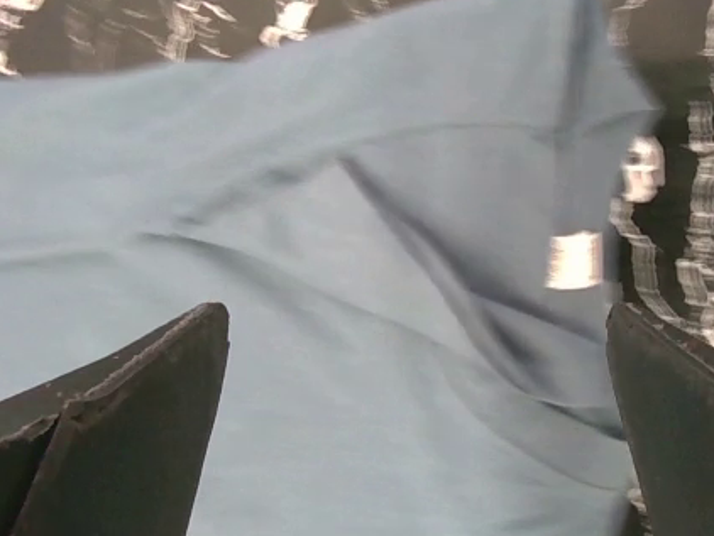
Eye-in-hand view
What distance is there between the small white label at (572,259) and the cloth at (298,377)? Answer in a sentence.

Between the small white label at (572,259) and the cloth at (298,377), the distance is 0.159m.

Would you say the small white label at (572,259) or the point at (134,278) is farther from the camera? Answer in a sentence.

When the small white label at (572,259) and the point at (134,278) are compared by camera distance, the farther is the point at (134,278).

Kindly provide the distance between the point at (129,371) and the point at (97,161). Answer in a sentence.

A string stretched from the point at (129,371) to the point at (97,161) would measure 0.334m.

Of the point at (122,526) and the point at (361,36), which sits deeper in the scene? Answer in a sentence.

Of the point at (122,526) and the point at (361,36), the one with the larger depth is the point at (361,36).

